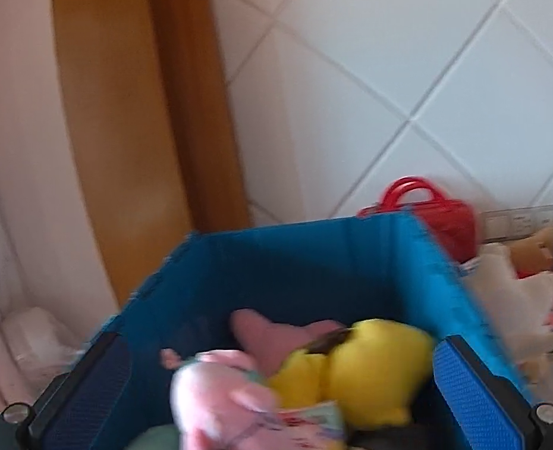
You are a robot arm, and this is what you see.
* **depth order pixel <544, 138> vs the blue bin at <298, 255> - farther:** Pixel <544, 138>
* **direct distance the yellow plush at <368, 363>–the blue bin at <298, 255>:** 328 mm
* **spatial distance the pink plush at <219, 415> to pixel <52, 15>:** 998 mm
